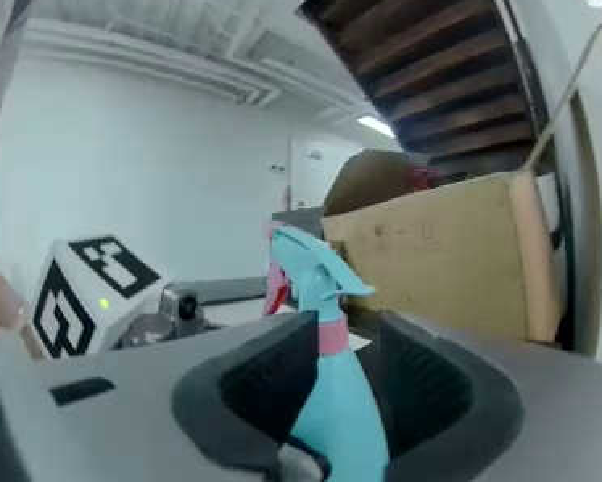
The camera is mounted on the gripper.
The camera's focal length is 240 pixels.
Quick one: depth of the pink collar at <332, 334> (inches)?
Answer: 5.5 in
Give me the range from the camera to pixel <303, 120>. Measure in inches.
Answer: 117.1 in
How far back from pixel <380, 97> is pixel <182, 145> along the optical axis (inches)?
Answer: 18.7 in
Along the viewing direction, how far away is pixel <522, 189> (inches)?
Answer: 10.8 in
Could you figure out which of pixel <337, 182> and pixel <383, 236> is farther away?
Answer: Pixel <337, 182>
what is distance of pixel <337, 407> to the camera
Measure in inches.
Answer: 5.2 in
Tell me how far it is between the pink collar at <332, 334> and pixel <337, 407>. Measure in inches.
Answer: 1.7 in
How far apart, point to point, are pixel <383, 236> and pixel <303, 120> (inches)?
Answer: 115.7 in
